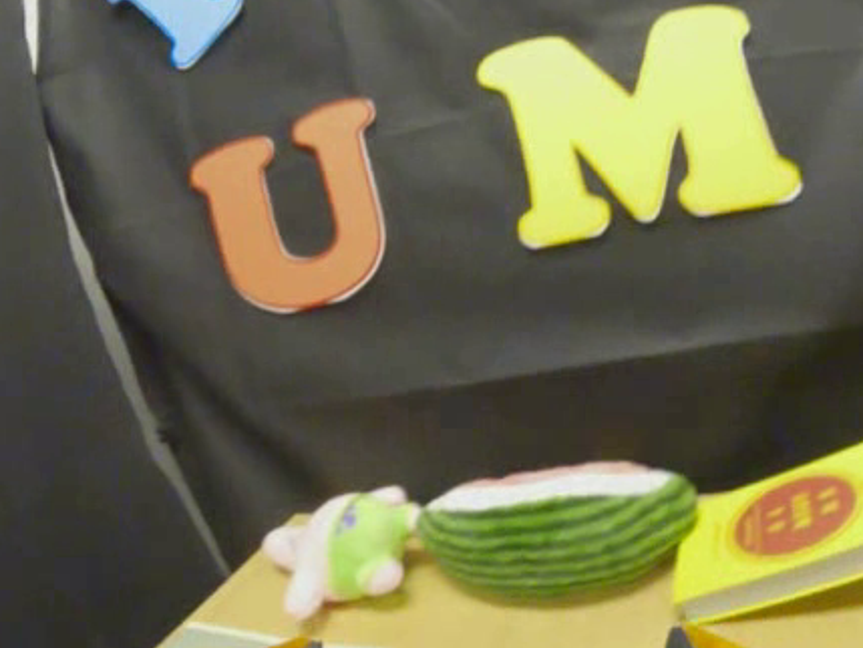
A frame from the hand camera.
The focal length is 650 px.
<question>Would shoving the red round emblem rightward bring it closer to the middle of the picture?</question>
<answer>No.</answer>
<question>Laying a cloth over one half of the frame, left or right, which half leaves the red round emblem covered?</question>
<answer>Right.</answer>
